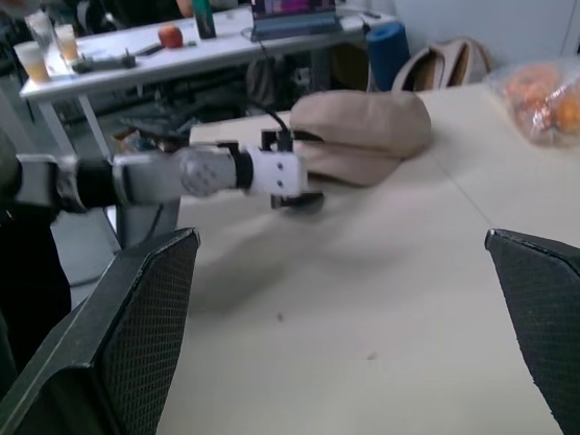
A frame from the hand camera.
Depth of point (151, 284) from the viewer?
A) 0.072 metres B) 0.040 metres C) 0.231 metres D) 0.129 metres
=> A
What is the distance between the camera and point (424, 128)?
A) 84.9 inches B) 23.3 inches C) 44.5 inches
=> B
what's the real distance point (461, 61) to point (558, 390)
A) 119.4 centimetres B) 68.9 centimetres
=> A
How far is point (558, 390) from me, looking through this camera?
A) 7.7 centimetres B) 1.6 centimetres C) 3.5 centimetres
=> A
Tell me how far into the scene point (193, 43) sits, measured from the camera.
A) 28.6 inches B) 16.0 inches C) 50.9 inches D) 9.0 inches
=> C
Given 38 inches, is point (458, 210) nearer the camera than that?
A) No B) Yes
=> B
